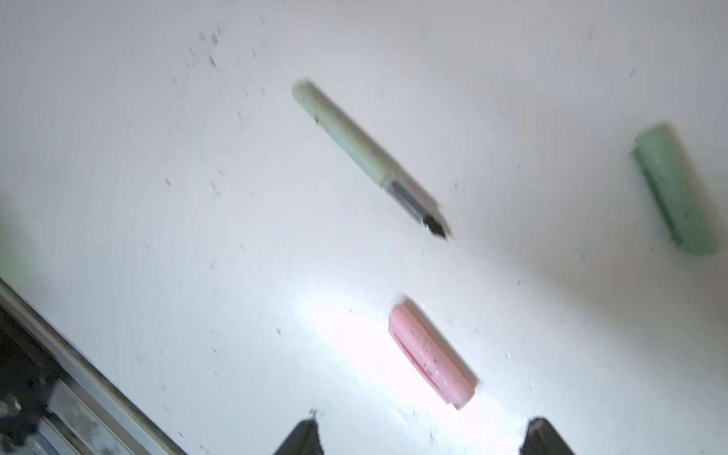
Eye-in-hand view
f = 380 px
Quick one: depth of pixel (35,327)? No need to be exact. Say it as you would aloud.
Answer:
Thirty-two centimetres
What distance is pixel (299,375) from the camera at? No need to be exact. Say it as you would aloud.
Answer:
Twenty-four centimetres
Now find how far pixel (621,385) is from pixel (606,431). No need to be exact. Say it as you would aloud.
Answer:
Two centimetres
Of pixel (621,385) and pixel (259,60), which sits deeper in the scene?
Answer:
Pixel (259,60)
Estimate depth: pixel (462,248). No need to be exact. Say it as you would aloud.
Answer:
Twenty centimetres
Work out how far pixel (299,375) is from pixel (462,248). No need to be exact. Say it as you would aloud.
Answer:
Twelve centimetres
